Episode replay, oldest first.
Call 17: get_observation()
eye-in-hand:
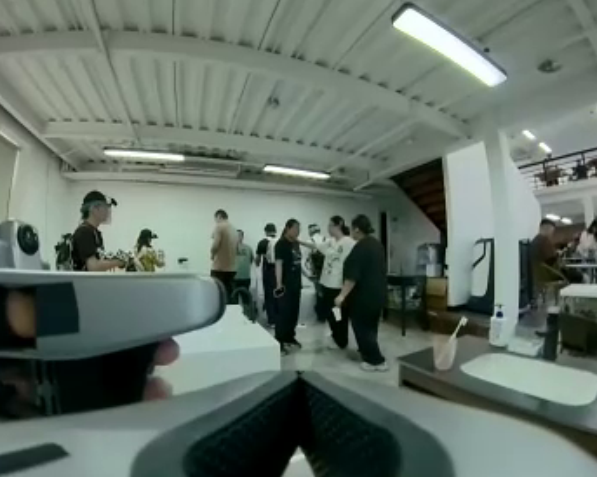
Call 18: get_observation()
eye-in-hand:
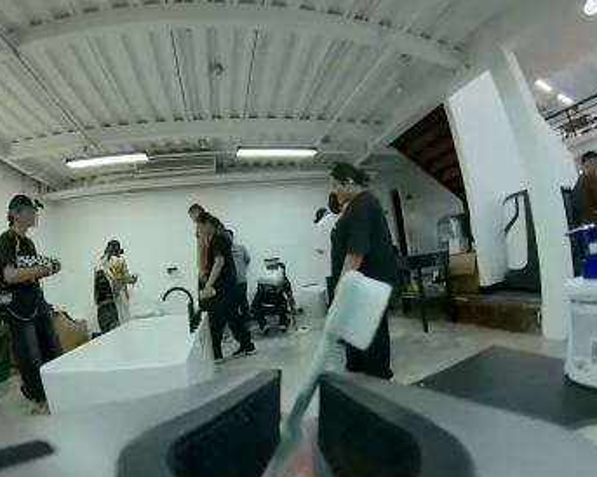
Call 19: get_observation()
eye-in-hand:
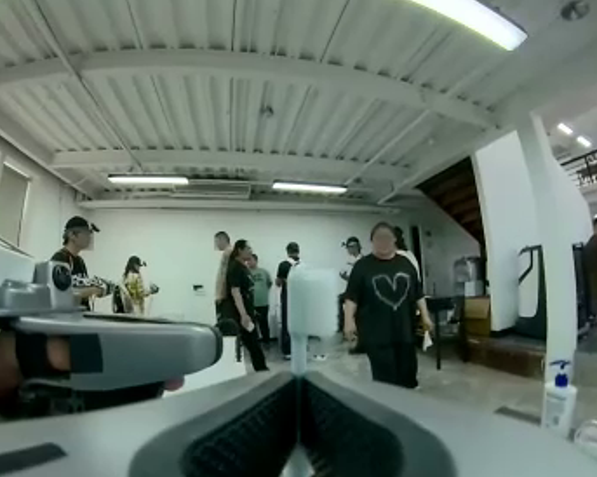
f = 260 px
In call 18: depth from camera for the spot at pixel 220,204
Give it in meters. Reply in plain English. Around 3.92 m.
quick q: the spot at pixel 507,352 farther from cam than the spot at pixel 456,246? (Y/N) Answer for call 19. N
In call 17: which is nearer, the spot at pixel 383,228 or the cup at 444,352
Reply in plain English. The cup at 444,352 is closer to the camera.
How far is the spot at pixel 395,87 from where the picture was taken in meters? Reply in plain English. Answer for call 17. That's 2.33 m.
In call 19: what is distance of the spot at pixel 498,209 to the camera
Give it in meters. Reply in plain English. Close to 2.47 m.
